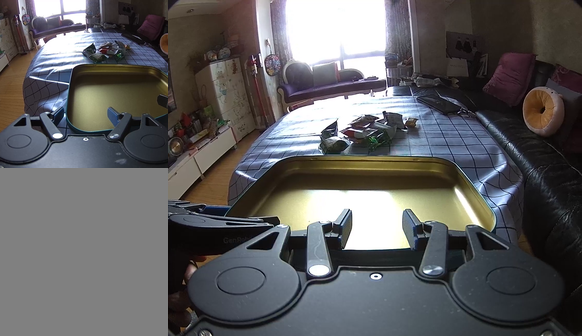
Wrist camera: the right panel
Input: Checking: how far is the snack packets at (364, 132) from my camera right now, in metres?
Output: Close to 0.403 metres.
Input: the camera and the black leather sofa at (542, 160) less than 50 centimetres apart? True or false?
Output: False
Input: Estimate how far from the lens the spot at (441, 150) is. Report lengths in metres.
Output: Close to 0.371 metres.
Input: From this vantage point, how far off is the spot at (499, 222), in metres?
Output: It's about 0.192 metres away.
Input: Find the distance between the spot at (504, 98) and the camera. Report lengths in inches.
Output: Close to 57.5 inches.
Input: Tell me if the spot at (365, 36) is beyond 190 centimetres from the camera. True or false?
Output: True
